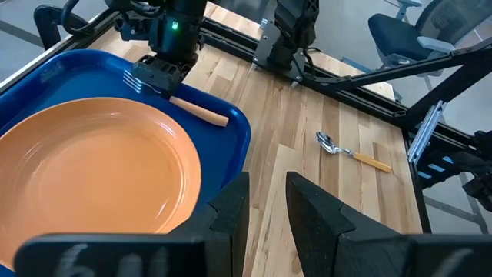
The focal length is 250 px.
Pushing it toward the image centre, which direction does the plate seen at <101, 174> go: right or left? Right.
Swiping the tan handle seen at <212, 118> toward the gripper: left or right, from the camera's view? Right.
